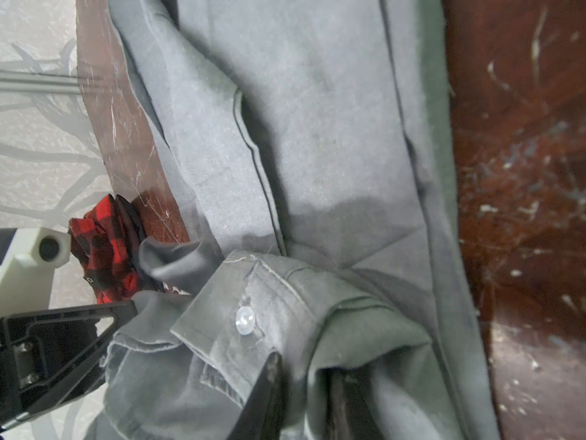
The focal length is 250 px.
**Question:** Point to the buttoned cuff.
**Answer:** column 226, row 320

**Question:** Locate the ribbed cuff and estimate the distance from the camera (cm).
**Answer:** Not in frame.

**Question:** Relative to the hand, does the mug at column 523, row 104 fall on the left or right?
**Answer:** Not in the image.

